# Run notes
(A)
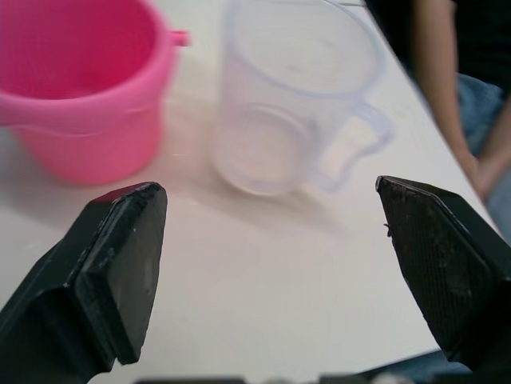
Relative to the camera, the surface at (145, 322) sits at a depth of 2.9 inches.
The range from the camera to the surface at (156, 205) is 3.4 inches.
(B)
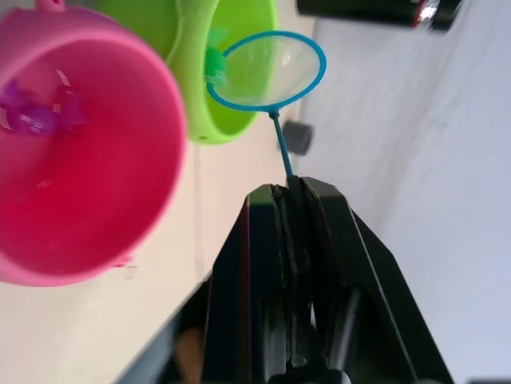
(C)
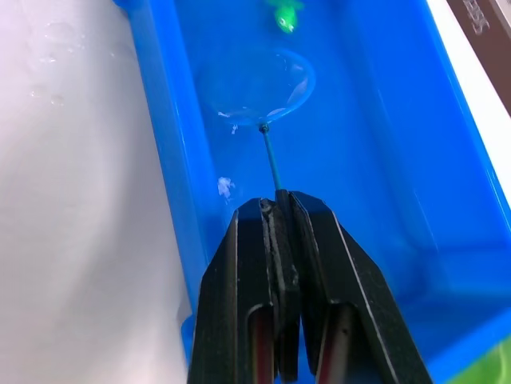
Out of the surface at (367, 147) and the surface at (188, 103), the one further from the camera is the surface at (367, 147).
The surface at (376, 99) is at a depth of 9.8 inches.
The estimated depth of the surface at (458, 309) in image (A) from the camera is 2.5 inches.
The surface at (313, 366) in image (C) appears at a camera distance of 2.6 inches.
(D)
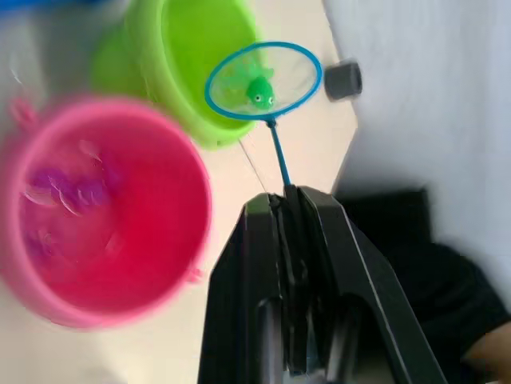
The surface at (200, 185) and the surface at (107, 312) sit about 3.6 inches from each other.
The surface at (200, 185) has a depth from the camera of 8.1 inches.
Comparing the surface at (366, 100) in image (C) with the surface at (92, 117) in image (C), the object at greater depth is the surface at (366, 100) in image (C).
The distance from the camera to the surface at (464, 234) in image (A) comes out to 2.5 inches.
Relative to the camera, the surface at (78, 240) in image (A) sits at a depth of 2.4 inches.
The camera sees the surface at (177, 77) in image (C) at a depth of 4.6 inches.
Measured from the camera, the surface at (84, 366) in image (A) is 2.4 inches away.
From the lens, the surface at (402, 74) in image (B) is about 25.0 inches away.
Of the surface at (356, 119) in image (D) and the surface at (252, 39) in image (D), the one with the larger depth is the surface at (356, 119) in image (D).
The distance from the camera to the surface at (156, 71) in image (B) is 5.6 inches.
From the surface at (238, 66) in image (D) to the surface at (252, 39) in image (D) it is 2.3 inches.
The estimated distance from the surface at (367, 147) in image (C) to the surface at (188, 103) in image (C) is 6.4 inches.
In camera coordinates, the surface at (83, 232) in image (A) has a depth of 2.5 inches.
